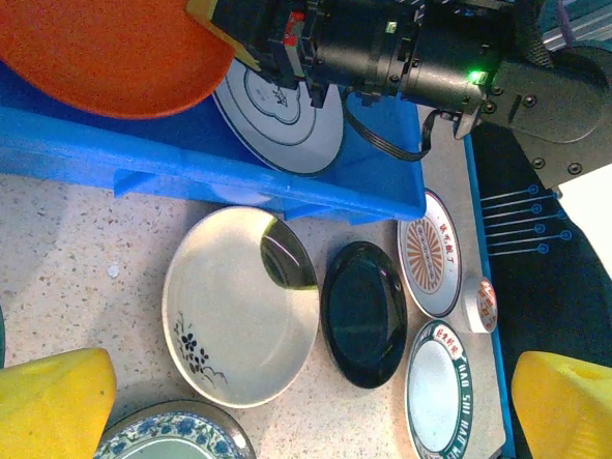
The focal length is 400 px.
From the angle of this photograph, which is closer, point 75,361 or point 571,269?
point 75,361

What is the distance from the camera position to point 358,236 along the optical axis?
46.3 cm

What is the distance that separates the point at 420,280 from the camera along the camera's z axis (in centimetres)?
54.6

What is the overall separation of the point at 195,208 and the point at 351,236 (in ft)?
0.652

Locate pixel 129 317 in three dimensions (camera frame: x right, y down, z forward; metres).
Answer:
(-0.114, 0.057, 0.261)

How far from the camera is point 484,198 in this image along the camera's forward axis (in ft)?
2.615

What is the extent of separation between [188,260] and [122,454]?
0.126 metres

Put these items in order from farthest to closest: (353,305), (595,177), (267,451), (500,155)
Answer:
(500,155) > (353,305) > (267,451) > (595,177)

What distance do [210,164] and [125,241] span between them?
10.2 centimetres

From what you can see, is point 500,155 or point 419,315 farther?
point 500,155

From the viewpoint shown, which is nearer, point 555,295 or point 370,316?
point 370,316

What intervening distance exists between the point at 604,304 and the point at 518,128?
59.9cm

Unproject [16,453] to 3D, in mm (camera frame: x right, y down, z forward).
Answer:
(-47, 37, 66)

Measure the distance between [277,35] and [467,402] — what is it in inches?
21.21

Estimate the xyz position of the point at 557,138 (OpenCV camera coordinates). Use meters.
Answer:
(0.129, -0.047, 0.204)

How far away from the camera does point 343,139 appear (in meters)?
0.427

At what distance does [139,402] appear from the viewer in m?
0.256

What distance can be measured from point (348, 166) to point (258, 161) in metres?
0.114

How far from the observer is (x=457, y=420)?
0.541 meters

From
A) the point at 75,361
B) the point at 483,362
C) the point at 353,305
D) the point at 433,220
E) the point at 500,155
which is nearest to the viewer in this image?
the point at 75,361

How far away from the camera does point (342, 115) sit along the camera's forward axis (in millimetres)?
431

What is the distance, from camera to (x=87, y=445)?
0.085m

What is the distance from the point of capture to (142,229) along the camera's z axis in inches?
10.91
